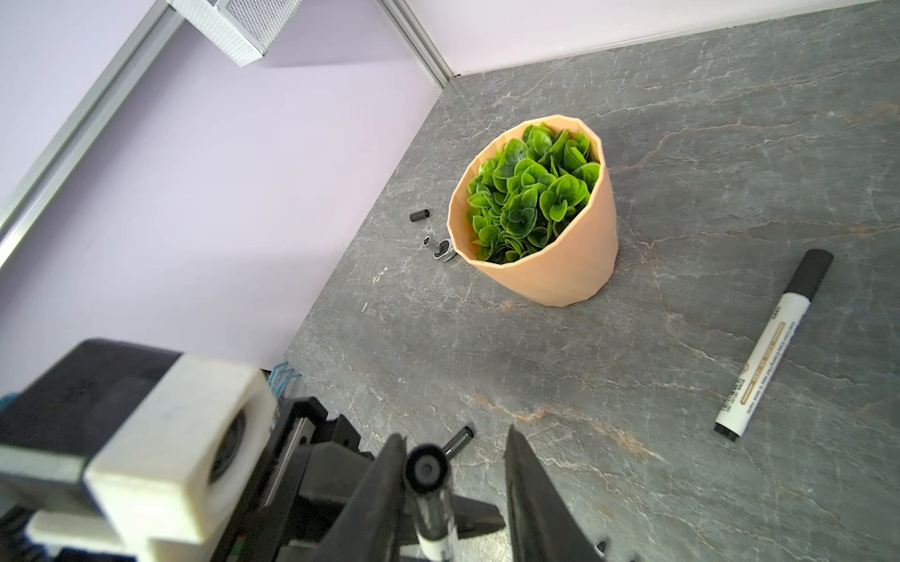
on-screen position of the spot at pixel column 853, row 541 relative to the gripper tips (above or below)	below
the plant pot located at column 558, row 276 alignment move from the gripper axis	right by 8 cm / down by 3 cm
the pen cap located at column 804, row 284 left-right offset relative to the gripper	right by 24 cm
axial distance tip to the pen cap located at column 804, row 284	12 cm
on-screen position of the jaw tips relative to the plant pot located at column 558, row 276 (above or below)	below
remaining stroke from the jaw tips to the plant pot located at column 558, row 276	15 cm
